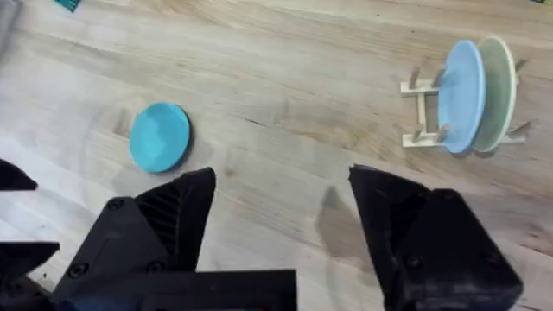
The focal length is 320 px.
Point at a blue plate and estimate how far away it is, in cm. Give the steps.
Position in the image: (160, 130)
Edges: (159, 103), (159, 171)
Size in pixels = 171 − 103 = 68 px
Physical size ≈ 11.4 cm
Distance from the camera = focal length × physical size / size in pixels = 320 × 11.4 / 68 = 53.6 cm
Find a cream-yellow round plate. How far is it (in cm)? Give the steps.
Position in the image: (494, 50)
Edges: (492, 149), (498, 37)
Size in pixels = √((498 − 492)² + (149 − 37)²) = 112 px
Physical size ≈ 10.3 cm
Distance from the camera = focal length × physical size / size in pixels = 320 × 10.3 / 112 = 29.4 cm
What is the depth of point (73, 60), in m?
0.615
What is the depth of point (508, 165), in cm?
35.9
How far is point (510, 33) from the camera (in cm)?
38.2
